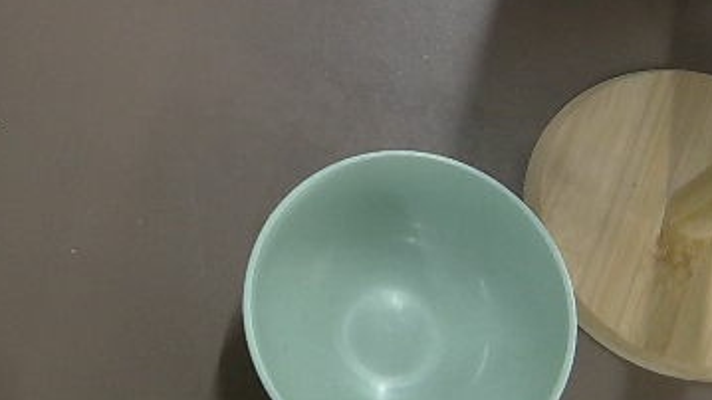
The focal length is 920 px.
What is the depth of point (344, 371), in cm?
40.5
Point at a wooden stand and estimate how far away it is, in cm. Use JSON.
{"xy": [691, 199], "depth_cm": 40.3}
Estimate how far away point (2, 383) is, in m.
0.423
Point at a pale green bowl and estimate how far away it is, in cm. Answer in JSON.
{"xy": [409, 294], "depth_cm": 41.8}
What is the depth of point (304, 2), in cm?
48.9
